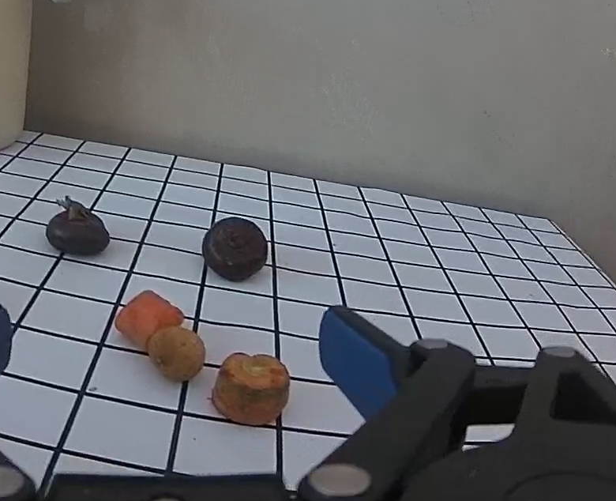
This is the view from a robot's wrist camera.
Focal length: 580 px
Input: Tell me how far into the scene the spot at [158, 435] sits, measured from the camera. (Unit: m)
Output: 0.250 m
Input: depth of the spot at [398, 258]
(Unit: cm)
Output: 48.2 cm
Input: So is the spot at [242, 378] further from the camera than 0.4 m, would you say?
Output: nope
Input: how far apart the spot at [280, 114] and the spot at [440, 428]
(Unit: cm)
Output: 54.8 cm
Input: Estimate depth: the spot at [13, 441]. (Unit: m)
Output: 0.218 m
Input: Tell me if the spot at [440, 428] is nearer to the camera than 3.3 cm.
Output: nope
